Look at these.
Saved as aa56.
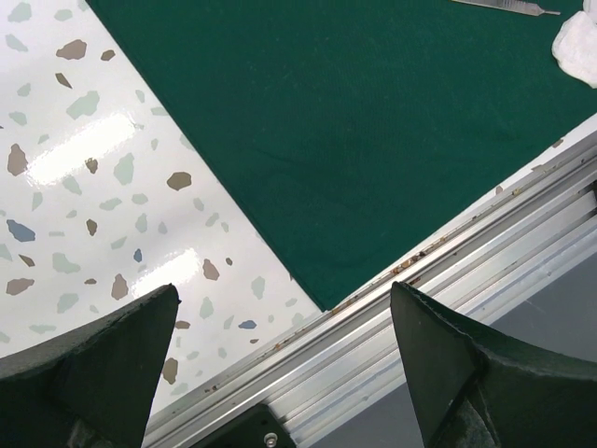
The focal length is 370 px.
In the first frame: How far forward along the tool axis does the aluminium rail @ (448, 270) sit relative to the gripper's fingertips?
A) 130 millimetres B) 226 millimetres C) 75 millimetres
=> A
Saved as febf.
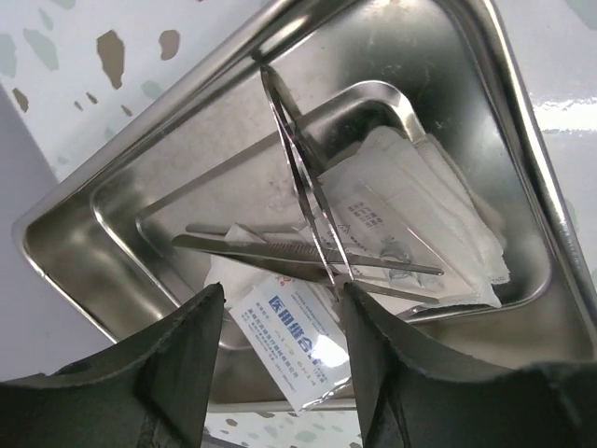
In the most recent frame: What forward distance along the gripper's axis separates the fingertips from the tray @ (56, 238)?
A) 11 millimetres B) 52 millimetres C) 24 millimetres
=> B
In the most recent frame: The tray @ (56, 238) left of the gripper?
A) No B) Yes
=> B
